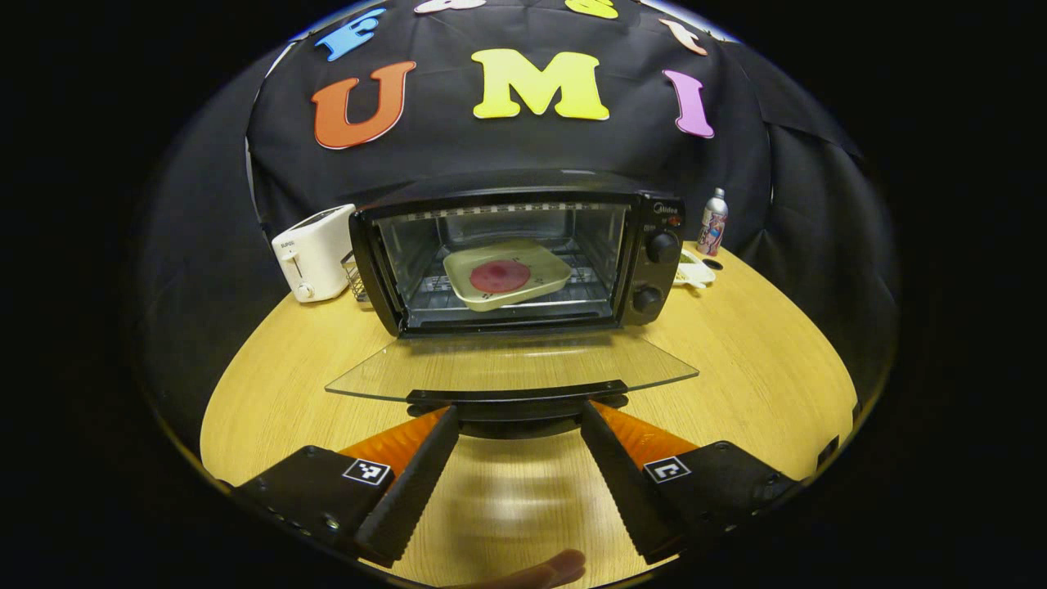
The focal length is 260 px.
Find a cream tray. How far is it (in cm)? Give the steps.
Location: (544, 263)
Edge pixels: (451, 286), (562, 260)
Size in pixels = sqrt((562 - 451)^2 + (286 - 260)^2) = 114 px
Actual size ≈ 13.9 cm
Depth = focal length * actual size / size in pixels = 260 * 13.9 / 114 = 31.7 cm
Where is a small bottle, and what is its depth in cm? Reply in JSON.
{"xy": [712, 221], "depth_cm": 42.4}
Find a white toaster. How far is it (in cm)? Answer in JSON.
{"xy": [316, 254], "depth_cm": 32.2}
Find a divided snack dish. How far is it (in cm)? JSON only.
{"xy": [694, 274], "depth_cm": 37.7}
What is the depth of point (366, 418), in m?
0.201
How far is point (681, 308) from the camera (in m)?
0.324
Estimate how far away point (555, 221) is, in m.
0.454
